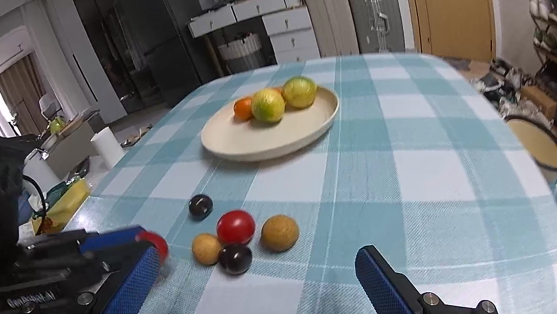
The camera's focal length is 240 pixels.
- direct distance the plate at (x=230, y=138)–the paper roll at (x=105, y=142): 20 inches.
- width (the yellow-green fruit at (x=299, y=91)): 2 inches.
- depth order the red tomato at (x=236, y=226) vs the plate - farther: The plate.
